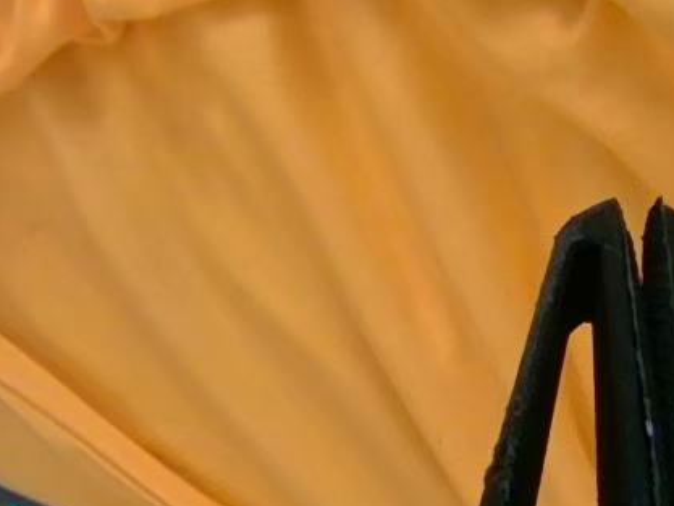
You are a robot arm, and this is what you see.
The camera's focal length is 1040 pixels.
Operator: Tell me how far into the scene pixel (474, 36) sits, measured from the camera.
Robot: 222 mm from the camera.
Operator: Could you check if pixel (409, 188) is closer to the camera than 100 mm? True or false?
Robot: False
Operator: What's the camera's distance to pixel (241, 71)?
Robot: Around 261 mm.
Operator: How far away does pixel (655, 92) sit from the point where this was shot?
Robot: About 202 mm from the camera.
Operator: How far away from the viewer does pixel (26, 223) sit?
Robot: Depth: 325 mm.
